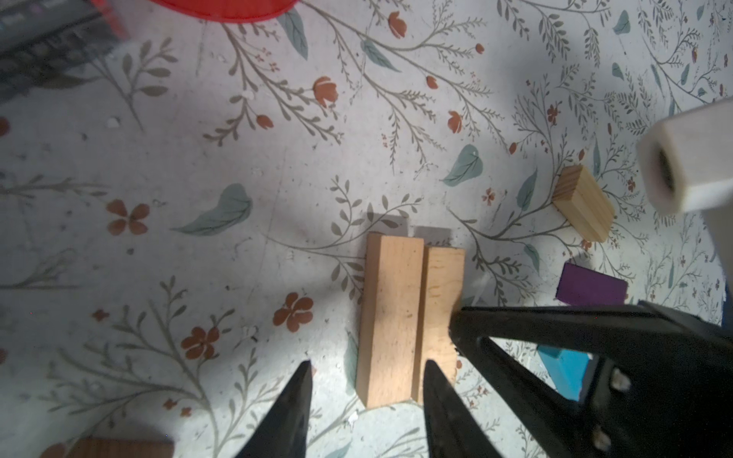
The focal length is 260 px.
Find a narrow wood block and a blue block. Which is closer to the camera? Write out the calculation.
Narrow wood block: at (393, 275), depth: about 12.0 cm
Blue block: at (566, 363), depth: about 18.5 cm
Compare the depths: 12.0 < 18.5
Closer to the camera: narrow wood block
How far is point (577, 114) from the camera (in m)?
0.204
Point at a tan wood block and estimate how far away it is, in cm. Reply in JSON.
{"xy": [444, 261], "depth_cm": 13.2}
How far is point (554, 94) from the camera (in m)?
0.190
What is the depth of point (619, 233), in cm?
24.4
